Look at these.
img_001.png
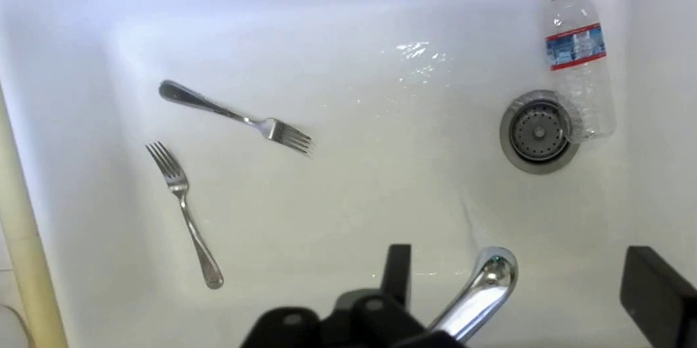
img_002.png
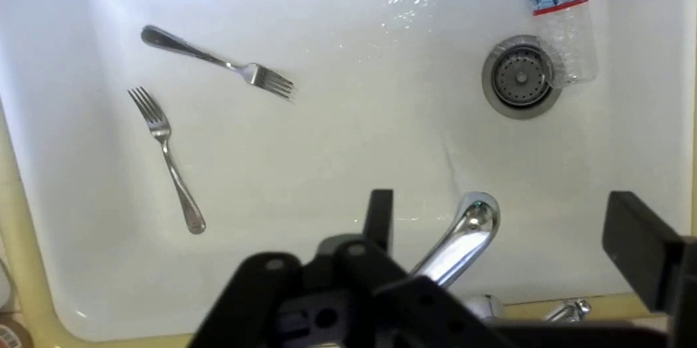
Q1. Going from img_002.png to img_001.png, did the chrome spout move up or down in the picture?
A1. down

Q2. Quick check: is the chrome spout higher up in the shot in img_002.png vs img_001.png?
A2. yes

